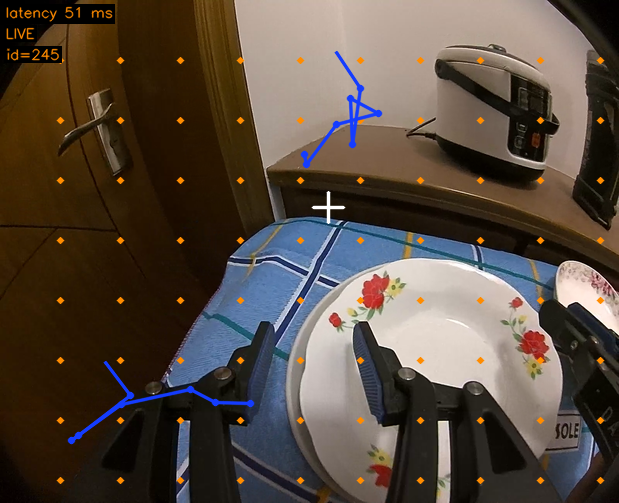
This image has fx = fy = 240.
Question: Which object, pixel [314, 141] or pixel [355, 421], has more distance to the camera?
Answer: pixel [314, 141]

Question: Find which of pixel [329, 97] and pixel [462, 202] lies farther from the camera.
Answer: pixel [329, 97]

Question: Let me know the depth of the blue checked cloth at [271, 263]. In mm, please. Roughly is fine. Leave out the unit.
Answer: 229

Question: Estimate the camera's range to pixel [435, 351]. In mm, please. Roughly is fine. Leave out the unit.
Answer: 144

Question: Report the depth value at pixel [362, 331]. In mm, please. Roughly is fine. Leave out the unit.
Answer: 108

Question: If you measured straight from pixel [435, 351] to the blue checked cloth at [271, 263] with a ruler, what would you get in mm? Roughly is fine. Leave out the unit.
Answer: 165

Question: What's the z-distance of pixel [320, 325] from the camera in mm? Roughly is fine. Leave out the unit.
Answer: 136

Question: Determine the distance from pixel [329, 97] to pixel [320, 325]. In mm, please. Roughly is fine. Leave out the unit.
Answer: 504

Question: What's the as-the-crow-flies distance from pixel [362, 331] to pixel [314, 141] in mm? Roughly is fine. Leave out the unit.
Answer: 426

